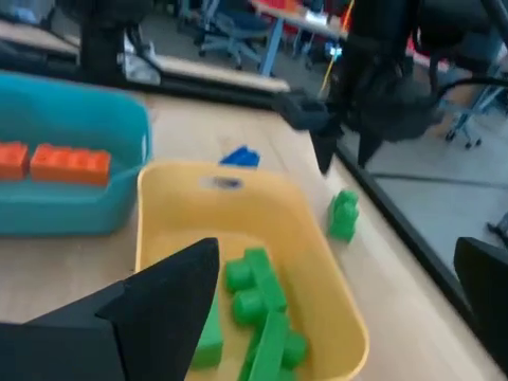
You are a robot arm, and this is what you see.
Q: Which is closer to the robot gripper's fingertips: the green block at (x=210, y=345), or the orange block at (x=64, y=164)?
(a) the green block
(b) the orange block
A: a
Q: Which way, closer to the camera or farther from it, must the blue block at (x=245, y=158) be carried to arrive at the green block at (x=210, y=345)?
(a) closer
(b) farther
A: a
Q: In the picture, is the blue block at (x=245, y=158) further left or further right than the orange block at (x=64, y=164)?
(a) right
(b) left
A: a
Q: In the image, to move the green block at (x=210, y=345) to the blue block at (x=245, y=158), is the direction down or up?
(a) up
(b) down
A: a
